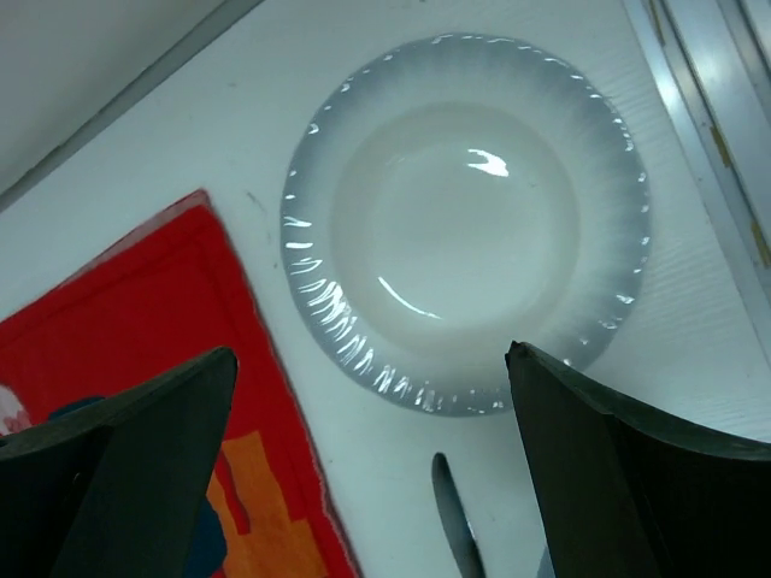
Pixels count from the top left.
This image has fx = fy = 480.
<question>Along the approach direction, how far must the gripper still advance to reach the plate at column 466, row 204? Use inches.</question>
<answer>The approach-axis offset between the TCP and the plate is 5.9in.</answer>
<question>how far are the fingertips from the red cloth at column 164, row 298? Use inches.</question>
<answer>From the end effector fingertips to the red cloth it is 12.1in.</answer>
<question>Does the plate lie left or right of the jaws?</question>
<answer>From the hand's current position, the plate is to the right.</answer>
